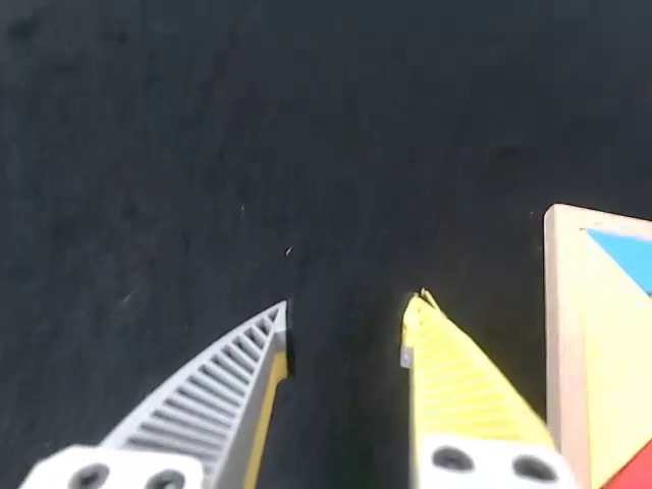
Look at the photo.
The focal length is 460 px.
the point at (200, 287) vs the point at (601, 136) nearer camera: the point at (200, 287)
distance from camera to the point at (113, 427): 154 mm
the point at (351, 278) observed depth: 182 mm
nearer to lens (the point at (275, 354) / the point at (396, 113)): the point at (275, 354)
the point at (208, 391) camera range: 93 mm
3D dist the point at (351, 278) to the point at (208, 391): 97 mm
